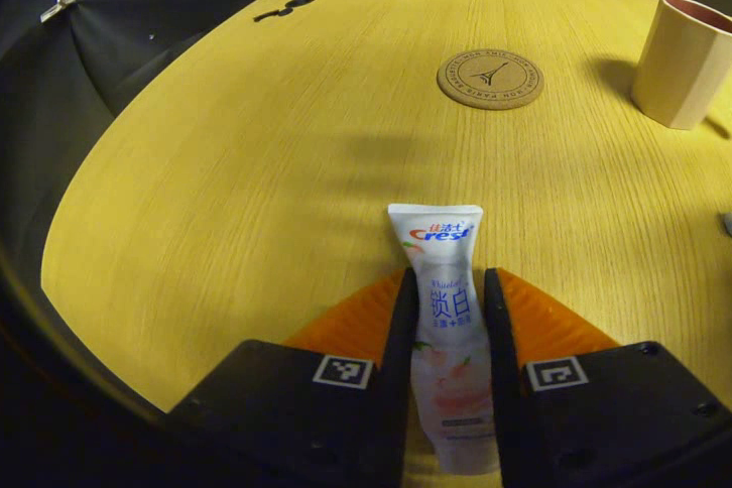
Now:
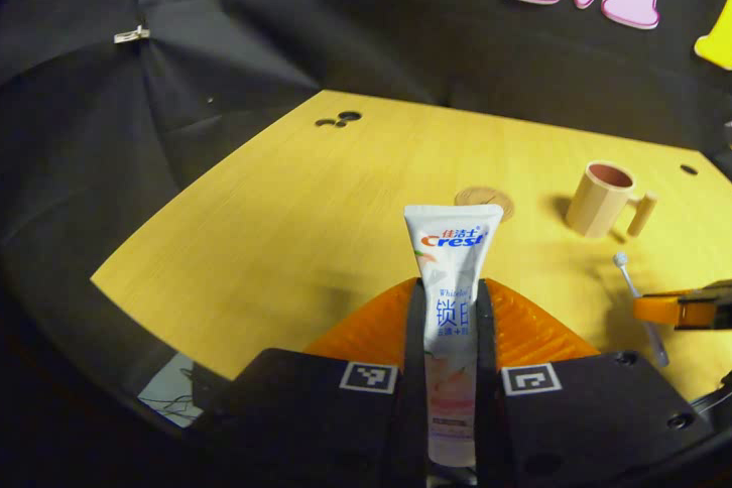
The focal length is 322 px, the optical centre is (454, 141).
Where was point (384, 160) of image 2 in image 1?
[342, 45]
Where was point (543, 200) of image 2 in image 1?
[589, 65]
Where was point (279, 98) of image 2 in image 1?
[228, 10]
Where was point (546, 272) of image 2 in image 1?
[629, 199]
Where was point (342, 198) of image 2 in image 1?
[271, 107]
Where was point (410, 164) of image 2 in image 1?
[380, 43]
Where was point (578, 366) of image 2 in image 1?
on the gripper
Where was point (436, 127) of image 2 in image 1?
out of view
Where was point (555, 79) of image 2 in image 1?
out of view
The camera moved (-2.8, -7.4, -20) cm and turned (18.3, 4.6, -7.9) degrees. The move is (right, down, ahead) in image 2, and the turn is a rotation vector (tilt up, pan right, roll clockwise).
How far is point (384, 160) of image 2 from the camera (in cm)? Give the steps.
In image 1: (342, 45)
Lens distortion: too large to triangulate
Depth: about 57.6 cm
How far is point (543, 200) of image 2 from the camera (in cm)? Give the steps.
In image 1: (589, 65)
Lens distortion: too large to triangulate
Depth: about 53.2 cm
